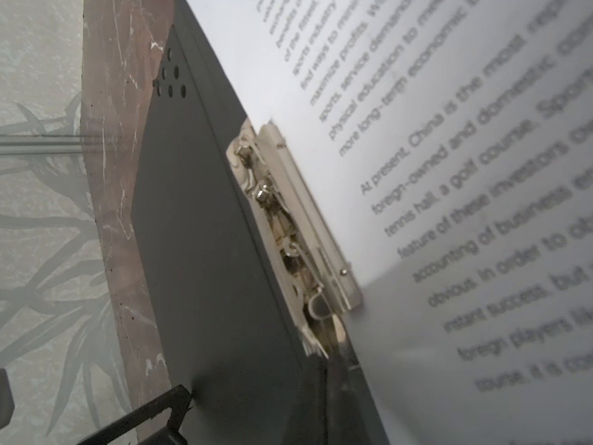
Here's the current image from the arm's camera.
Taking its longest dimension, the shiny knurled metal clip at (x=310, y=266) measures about 85 mm.
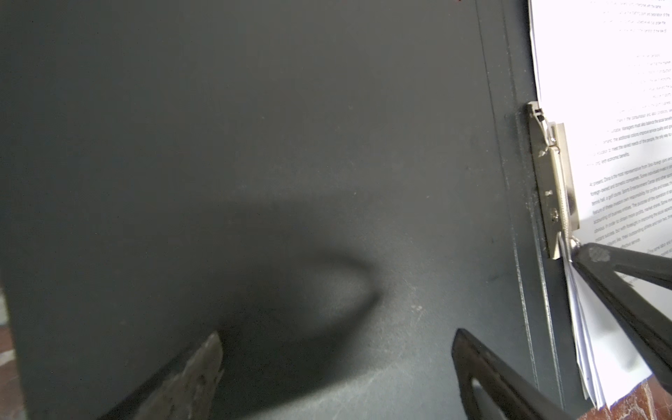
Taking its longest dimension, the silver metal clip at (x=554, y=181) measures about 80 mm.
